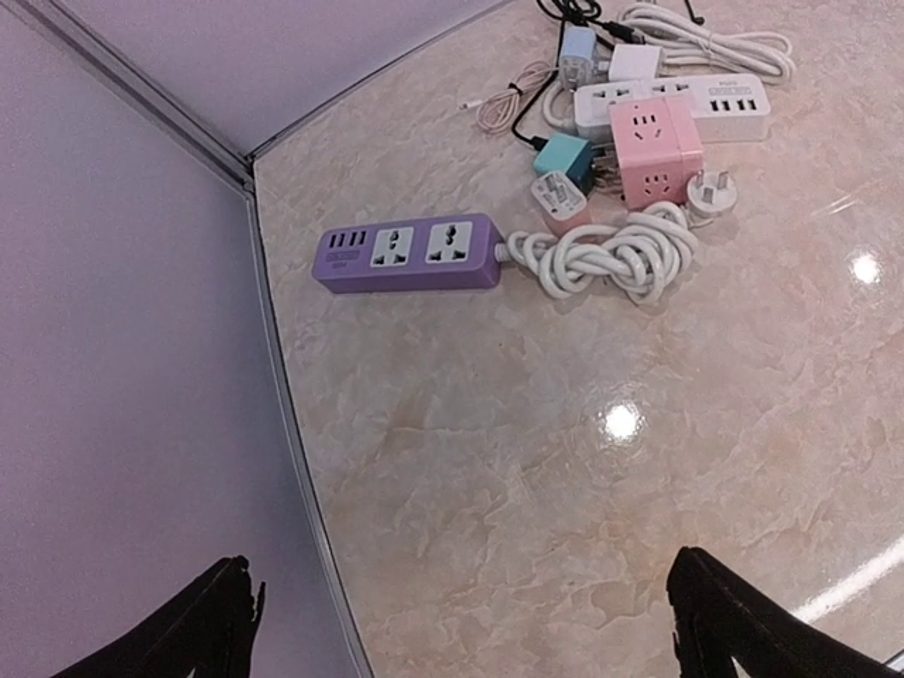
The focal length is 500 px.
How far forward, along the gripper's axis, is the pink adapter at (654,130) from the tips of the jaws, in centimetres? About 26.6 centimetres
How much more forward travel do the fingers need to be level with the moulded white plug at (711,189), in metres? About 0.232 metres
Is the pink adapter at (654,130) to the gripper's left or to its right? Right
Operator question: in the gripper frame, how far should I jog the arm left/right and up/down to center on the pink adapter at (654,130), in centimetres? 13.6 centimetres right / 8.3 centimetres up
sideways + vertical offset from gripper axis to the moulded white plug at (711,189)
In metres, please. 0.165 metres right / 0.050 metres up
